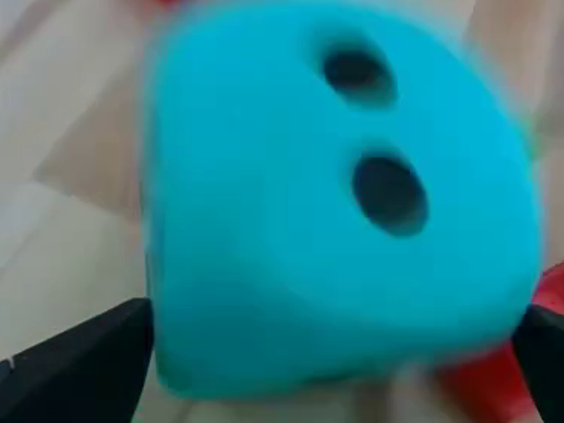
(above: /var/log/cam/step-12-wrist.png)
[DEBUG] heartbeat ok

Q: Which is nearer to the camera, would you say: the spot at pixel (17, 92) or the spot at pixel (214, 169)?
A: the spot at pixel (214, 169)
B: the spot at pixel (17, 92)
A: A: the spot at pixel (214, 169)
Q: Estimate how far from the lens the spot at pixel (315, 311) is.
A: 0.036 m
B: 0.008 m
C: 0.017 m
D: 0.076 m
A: D: 0.076 m
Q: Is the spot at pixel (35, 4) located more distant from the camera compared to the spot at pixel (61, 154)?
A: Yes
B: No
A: A: Yes
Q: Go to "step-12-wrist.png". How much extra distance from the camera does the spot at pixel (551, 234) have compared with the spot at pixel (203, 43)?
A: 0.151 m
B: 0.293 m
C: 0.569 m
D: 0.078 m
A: D: 0.078 m
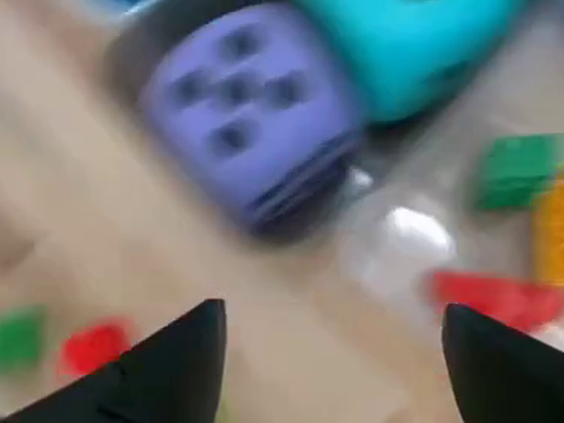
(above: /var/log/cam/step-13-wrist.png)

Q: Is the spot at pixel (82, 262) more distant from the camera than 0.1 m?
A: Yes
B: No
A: A: Yes
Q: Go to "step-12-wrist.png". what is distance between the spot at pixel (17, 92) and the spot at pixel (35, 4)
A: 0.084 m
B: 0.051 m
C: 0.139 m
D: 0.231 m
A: B: 0.051 m
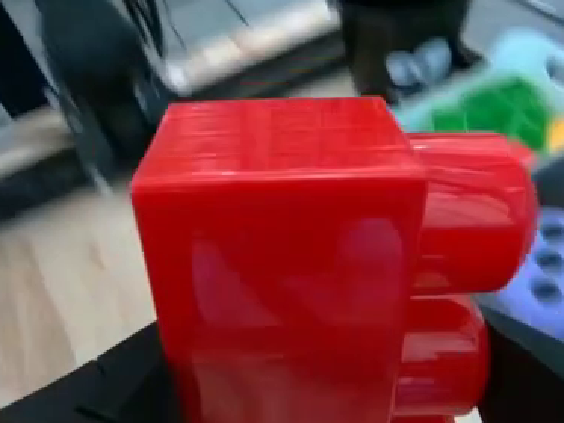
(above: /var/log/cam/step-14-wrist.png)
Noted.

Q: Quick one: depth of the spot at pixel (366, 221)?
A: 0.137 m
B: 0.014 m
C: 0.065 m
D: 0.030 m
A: C: 0.065 m
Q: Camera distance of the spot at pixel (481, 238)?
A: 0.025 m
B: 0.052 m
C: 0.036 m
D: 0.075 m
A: D: 0.075 m
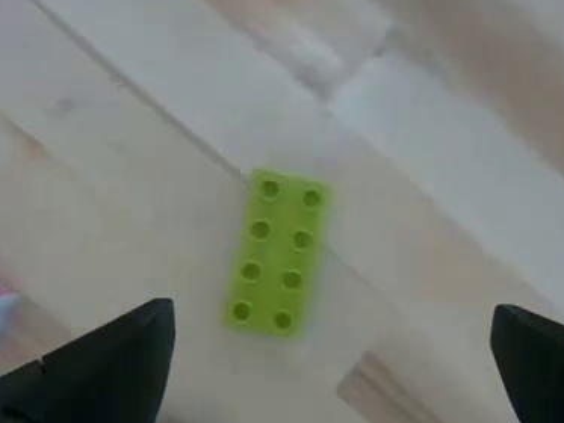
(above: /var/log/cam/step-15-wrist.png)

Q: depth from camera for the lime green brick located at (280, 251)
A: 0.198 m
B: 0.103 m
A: A: 0.198 m
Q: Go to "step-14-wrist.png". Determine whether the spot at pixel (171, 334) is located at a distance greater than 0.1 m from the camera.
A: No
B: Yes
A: A: No
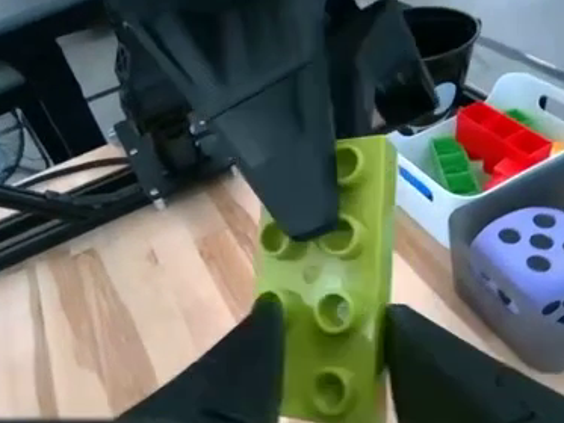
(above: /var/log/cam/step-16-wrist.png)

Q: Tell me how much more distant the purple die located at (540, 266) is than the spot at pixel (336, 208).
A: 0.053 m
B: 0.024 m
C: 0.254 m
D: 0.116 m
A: C: 0.254 m
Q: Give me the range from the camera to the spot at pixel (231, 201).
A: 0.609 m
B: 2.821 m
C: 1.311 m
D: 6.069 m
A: A: 0.609 m
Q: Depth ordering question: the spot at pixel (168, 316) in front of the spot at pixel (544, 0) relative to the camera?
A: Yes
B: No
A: A: Yes
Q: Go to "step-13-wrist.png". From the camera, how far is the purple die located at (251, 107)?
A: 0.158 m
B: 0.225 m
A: B: 0.225 m
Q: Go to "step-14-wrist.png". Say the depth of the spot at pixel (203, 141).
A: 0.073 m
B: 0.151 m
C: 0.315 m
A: A: 0.073 m
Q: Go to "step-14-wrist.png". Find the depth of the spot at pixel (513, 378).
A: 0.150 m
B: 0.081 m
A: B: 0.081 m
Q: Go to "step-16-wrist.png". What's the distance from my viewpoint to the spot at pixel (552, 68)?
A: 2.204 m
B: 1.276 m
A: A: 2.204 m
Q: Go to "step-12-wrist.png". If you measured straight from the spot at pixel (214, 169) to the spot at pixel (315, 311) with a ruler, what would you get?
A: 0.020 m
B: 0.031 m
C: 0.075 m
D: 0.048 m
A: B: 0.031 m
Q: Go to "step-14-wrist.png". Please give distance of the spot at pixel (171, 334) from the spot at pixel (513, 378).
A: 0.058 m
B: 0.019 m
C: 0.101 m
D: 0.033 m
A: A: 0.058 m
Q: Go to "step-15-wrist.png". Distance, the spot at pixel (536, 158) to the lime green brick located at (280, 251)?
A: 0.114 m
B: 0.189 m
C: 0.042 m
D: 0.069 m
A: A: 0.114 m
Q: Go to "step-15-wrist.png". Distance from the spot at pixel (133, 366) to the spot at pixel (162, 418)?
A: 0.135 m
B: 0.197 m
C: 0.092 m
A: A: 0.135 m
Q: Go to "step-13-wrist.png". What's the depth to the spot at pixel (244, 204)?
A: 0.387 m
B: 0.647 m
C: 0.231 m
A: C: 0.231 m
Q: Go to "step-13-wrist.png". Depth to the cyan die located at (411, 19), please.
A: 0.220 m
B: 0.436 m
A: A: 0.220 m
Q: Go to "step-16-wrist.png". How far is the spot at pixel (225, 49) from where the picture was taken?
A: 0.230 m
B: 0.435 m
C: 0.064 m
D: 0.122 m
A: D: 0.122 m
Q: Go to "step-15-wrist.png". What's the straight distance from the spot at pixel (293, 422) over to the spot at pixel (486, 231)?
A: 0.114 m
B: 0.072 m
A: A: 0.114 m
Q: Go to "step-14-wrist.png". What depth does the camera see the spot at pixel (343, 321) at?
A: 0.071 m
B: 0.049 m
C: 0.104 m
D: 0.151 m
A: A: 0.071 m
